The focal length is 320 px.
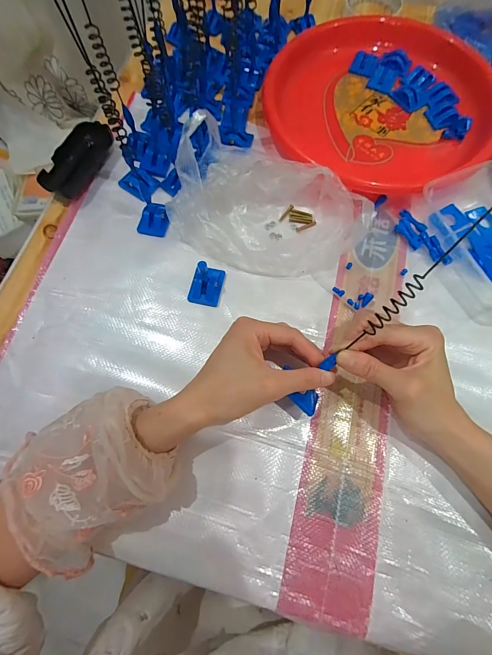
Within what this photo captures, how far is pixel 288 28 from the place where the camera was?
49.6cm

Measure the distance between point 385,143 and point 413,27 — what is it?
14.0 centimetres

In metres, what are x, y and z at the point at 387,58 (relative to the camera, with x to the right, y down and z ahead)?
(0.204, -0.388, 0.458)

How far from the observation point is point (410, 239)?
1.212ft

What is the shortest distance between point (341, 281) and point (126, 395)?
0.253 m

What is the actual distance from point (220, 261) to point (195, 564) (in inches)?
11.81

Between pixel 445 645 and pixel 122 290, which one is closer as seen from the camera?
pixel 445 645

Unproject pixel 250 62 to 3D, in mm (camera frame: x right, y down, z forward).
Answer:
(6, -392, 469)

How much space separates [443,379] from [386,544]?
153mm

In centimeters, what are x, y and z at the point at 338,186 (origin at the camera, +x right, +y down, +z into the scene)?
(10.5, -16.0, 35.8)

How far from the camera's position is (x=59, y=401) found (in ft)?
1.057

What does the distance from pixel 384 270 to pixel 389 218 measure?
0.240ft

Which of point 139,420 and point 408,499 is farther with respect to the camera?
point 408,499

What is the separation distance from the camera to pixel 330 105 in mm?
443

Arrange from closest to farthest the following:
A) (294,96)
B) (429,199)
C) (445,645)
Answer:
1. (445,645)
2. (429,199)
3. (294,96)

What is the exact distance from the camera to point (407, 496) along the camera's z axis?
0.289 m

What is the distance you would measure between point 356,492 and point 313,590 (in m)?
0.086

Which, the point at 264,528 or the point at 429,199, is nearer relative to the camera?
the point at 264,528

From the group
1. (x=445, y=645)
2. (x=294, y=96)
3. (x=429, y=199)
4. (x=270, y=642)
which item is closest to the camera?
(x=445, y=645)

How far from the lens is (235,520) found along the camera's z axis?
283mm

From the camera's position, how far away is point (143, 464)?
0.237 m

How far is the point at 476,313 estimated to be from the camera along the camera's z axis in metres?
0.343

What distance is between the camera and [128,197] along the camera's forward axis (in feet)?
1.336
